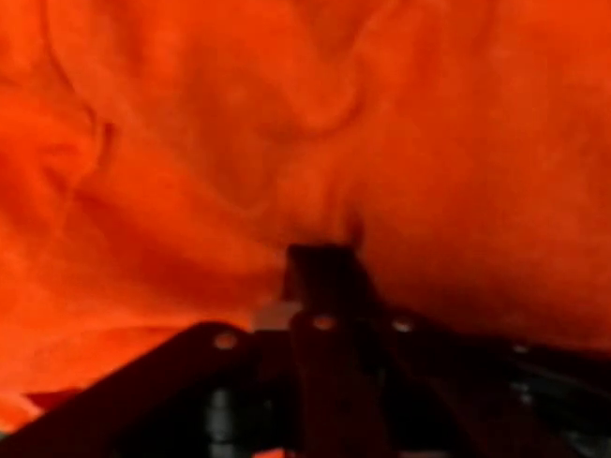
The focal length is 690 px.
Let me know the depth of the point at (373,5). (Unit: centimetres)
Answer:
13.9 cm.
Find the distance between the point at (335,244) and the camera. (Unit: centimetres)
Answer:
16.2 cm.
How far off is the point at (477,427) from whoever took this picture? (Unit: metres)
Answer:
0.096 m.
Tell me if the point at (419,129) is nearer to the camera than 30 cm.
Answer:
Yes.
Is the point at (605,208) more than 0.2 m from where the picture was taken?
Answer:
No.
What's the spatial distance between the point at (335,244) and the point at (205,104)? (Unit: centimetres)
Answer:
4.4 cm.
